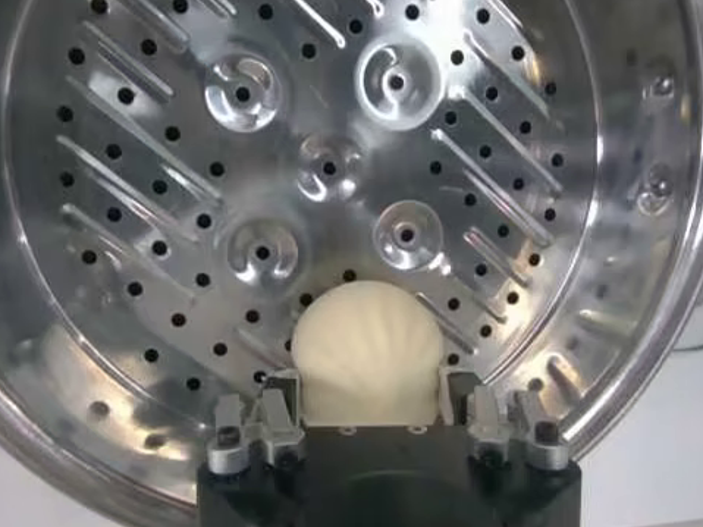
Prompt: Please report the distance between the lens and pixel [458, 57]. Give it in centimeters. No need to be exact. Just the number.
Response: 23

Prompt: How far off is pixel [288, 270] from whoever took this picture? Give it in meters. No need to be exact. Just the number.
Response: 0.24

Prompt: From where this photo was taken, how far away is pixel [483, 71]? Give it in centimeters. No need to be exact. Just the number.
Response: 24

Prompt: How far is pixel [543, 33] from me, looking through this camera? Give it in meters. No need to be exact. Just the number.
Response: 0.23

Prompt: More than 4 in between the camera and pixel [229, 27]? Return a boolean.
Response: true

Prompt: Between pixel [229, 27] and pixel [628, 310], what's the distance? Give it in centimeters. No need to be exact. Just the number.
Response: 22

